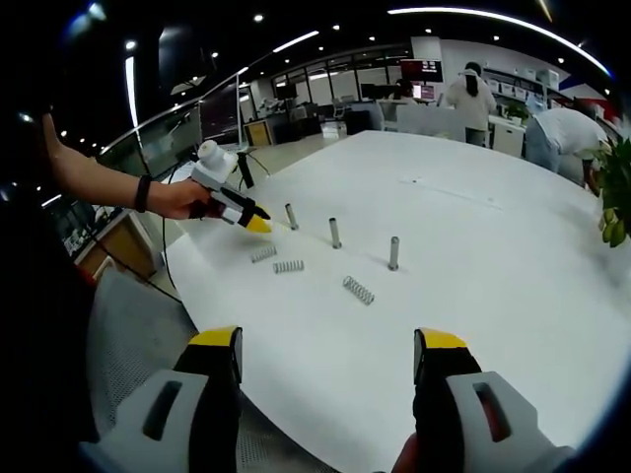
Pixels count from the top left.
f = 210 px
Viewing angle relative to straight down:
52 deg
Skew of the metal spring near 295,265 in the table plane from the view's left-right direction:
1 deg
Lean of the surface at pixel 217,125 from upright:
12 deg
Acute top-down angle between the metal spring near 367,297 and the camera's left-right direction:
55 deg
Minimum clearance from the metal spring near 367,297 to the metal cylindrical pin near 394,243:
5.4 cm
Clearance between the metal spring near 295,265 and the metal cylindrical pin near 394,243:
13.7 cm
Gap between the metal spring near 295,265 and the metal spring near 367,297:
7.7 cm
